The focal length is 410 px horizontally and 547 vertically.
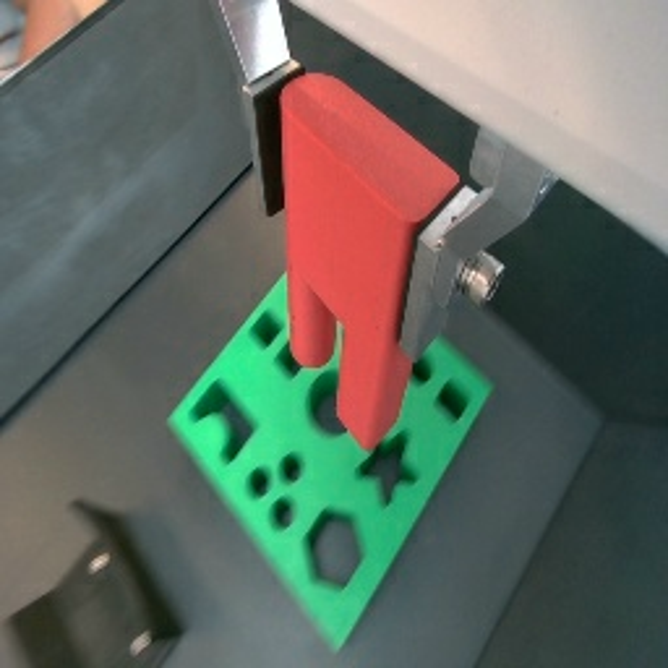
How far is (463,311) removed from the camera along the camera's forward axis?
48.4cm

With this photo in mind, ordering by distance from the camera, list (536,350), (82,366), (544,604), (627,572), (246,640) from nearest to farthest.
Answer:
(627,572)
(544,604)
(246,640)
(536,350)
(82,366)

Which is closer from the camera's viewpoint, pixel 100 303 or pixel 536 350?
pixel 536 350

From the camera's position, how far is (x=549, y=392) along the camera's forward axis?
1.459 feet

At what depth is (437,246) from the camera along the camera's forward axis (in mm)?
104

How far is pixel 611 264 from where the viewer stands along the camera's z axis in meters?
0.363

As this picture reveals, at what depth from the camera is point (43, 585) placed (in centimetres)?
41.3

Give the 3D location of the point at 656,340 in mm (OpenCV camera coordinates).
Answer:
(296, 4, 362)

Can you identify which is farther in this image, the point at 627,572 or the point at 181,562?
the point at 181,562

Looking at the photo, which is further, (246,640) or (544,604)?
(246,640)

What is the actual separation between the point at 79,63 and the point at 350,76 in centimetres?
32.2

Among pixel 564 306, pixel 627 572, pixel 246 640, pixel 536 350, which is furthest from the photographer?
pixel 536 350

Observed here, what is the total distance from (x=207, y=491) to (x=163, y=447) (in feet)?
0.218

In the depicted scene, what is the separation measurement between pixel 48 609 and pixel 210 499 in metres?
0.167

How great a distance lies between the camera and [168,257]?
1.769 feet

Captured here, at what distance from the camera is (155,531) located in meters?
0.424

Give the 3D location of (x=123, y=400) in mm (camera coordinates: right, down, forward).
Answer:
(-237, 58, 475)

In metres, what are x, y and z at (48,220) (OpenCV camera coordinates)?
(-0.327, -0.100, 0.475)

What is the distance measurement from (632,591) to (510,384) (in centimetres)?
17.5

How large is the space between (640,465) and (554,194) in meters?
0.206

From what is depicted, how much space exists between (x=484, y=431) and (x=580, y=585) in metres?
0.132

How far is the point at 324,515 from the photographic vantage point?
0.391 m

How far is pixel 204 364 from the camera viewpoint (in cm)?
48.4
